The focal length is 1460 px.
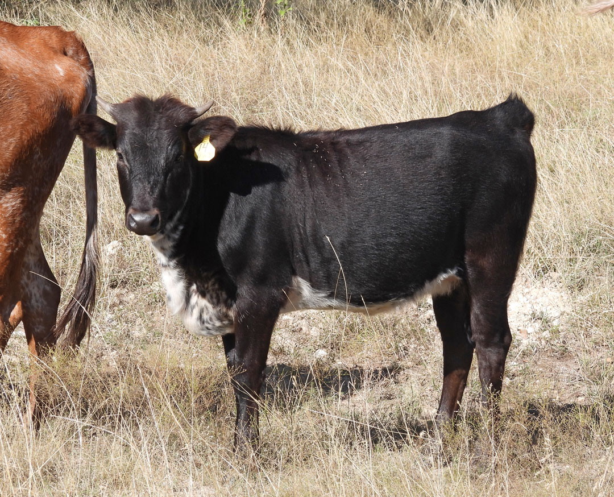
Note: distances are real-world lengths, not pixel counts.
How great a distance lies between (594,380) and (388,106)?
5.69 meters

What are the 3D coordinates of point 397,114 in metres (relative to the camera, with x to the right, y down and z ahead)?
(0.90, -1.34, 14.62)

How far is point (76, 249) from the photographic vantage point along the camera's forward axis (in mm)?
12578

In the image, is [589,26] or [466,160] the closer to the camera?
[466,160]

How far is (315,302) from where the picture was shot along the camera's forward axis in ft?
27.0

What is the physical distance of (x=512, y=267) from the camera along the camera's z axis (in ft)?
27.4

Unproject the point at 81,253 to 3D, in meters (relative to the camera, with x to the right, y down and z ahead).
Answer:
(-1.93, 0.05, 12.45)

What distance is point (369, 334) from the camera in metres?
11.1

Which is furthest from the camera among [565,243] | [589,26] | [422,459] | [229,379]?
[589,26]

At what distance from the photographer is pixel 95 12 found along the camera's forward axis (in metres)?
19.5

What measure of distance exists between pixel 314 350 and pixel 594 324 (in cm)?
210

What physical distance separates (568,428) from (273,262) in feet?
6.62

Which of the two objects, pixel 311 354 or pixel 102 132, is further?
pixel 311 354

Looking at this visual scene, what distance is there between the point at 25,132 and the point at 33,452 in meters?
2.09

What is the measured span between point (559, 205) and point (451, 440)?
4493mm

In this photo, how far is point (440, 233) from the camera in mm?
8148

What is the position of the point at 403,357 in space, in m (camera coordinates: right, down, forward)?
(0.71, 0.81, 10.80)

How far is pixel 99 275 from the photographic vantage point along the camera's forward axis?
12.1m

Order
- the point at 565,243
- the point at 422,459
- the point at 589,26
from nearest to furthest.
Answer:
the point at 422,459, the point at 565,243, the point at 589,26

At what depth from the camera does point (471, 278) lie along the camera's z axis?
8312 mm

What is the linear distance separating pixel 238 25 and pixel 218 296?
467 inches

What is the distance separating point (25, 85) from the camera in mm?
8977

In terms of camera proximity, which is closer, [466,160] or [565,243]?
[466,160]
